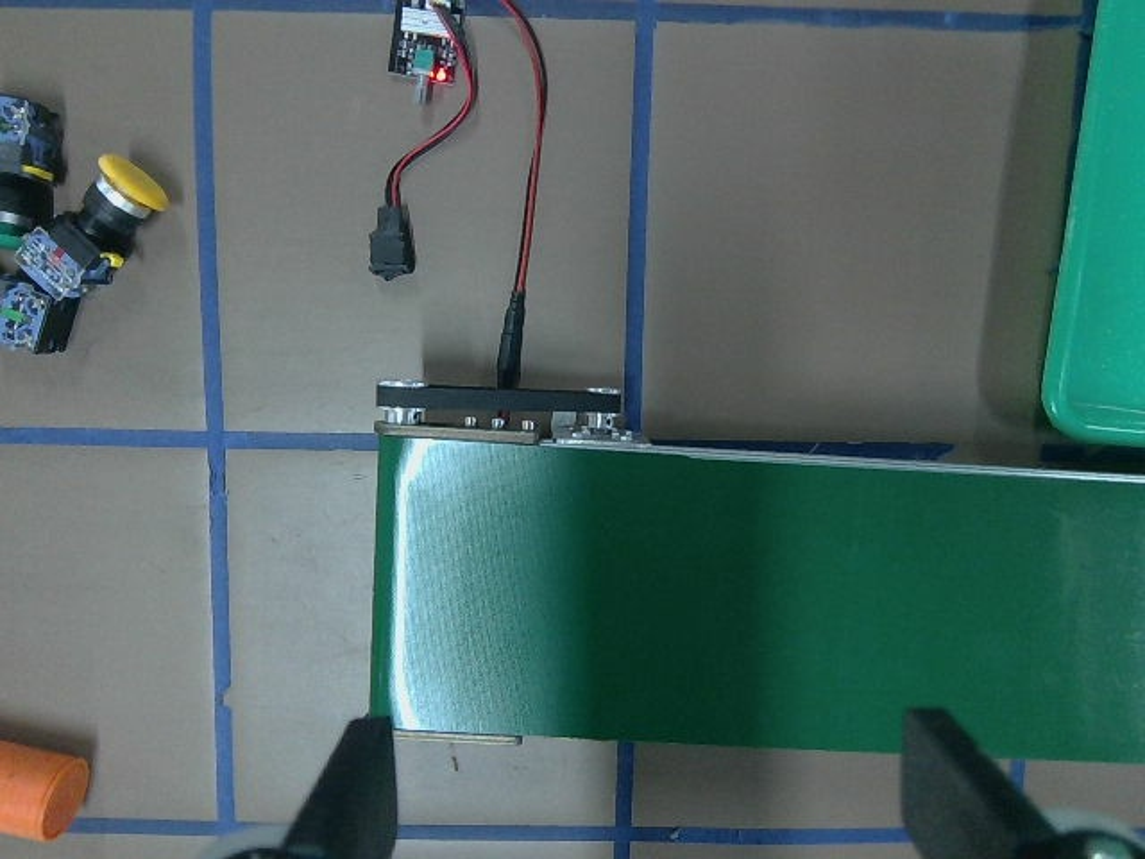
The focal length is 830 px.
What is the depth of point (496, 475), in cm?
40.4
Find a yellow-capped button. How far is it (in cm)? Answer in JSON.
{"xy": [129, 179], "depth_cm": 42.7}
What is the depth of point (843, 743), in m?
0.417
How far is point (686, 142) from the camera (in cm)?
45.6
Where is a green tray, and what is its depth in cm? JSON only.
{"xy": [1095, 358], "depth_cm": 47.1}
